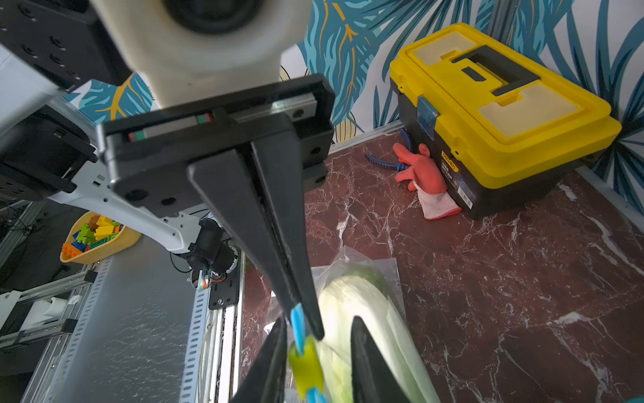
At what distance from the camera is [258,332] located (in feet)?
1.514

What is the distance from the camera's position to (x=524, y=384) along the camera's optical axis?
310 millimetres

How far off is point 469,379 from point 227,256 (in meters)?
0.489

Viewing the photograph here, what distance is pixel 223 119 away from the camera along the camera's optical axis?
0.308ft

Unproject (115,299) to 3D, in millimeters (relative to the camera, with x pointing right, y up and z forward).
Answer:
(-553, -258, 621)

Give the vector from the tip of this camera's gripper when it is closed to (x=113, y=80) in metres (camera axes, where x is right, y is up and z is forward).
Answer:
(-0.126, 0.119, 0.044)

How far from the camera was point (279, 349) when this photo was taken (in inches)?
3.06

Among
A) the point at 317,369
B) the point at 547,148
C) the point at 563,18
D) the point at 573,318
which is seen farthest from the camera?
the point at 563,18

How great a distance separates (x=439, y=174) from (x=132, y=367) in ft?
2.553

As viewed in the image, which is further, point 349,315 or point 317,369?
point 349,315

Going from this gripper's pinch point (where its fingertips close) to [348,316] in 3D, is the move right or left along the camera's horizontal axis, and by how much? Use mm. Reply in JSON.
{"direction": "right", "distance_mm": 30}

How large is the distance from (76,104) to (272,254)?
2.499ft

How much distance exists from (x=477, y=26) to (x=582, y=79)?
9.57 inches

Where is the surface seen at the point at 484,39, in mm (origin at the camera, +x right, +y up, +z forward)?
(317, 279, 425)

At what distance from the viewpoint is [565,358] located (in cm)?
31.0

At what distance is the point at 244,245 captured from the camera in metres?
0.086

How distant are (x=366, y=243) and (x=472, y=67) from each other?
0.360m

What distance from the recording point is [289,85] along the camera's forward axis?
0.108 meters

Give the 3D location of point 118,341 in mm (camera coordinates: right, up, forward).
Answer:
(-479, -324, 548)

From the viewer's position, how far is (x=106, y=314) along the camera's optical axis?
1.976 ft

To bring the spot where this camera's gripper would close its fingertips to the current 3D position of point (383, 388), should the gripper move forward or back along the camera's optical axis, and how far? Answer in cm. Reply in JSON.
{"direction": "back", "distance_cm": 3.5}

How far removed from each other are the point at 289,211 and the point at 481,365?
416 mm

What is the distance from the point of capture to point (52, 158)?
275mm

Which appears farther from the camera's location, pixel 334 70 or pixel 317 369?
pixel 334 70

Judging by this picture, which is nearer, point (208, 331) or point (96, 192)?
point (96, 192)

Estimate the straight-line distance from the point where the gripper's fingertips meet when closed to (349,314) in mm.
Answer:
137

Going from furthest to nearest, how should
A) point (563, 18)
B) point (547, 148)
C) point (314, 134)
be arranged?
1. point (563, 18)
2. point (547, 148)
3. point (314, 134)
